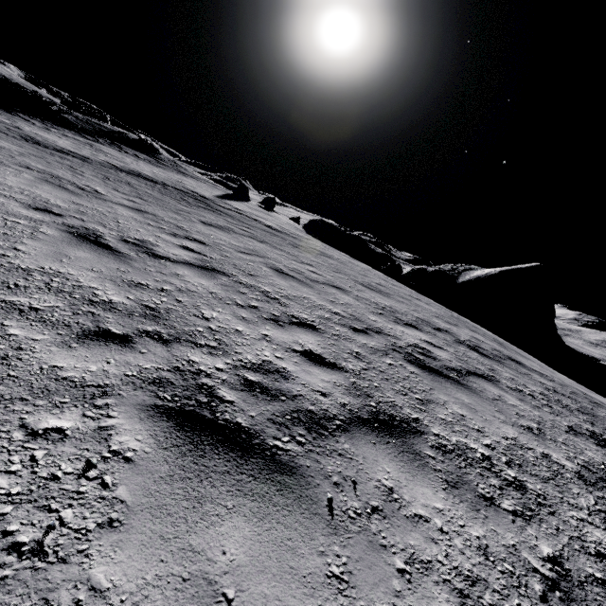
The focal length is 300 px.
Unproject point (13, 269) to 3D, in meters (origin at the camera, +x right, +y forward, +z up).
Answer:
(-2.95, 3.09, 0.34)

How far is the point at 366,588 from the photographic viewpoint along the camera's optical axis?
5.17ft

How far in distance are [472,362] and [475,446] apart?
3995 mm

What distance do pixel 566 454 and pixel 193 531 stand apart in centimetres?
491

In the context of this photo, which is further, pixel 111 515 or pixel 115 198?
pixel 115 198

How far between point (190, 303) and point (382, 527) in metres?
3.20

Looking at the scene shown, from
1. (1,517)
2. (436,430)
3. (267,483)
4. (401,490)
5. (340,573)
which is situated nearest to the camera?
(1,517)

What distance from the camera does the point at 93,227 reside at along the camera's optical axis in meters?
5.36

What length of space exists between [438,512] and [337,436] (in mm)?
895

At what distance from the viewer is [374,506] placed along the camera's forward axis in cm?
209

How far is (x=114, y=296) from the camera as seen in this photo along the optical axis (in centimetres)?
338

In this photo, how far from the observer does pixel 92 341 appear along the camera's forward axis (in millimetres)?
2533

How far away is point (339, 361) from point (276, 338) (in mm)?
900

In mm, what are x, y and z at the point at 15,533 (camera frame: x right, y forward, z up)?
(-1176, 1240, -944)

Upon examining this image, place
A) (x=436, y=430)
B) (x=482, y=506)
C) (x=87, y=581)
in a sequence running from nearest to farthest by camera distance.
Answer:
(x=87, y=581)
(x=482, y=506)
(x=436, y=430)

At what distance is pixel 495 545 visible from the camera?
2168 mm

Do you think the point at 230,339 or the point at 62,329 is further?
the point at 230,339

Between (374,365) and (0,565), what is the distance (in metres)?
3.96

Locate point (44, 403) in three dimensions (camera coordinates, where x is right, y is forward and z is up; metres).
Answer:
(-1.56, 1.83, -0.61)

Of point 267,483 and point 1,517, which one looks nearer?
point 1,517

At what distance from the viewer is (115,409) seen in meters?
1.99

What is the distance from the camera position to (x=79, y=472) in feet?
5.08

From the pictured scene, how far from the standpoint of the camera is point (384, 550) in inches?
71.4
